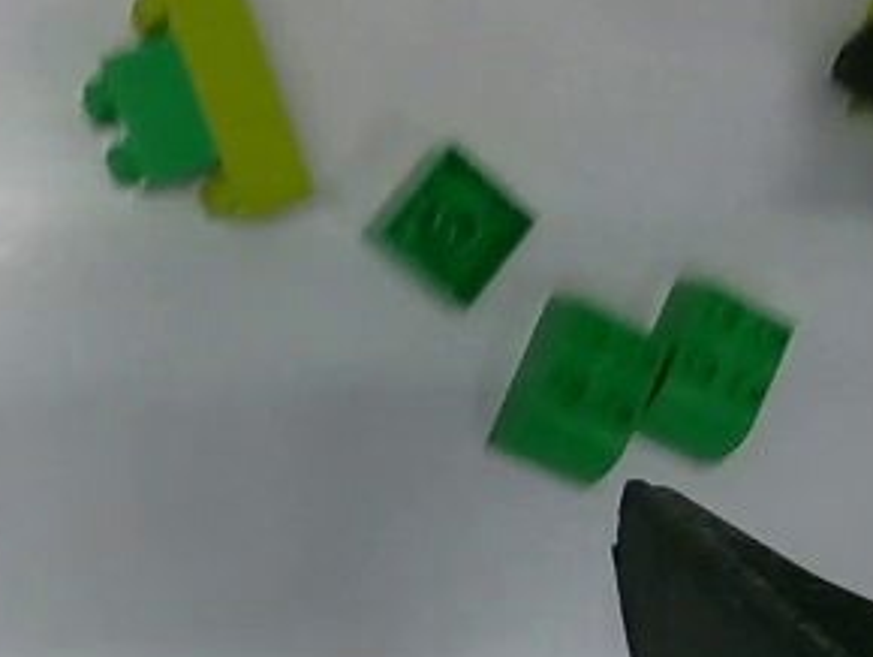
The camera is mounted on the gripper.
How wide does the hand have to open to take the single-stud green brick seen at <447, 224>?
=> 3.4 cm.
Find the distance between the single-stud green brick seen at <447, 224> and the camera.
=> 30.9 cm.
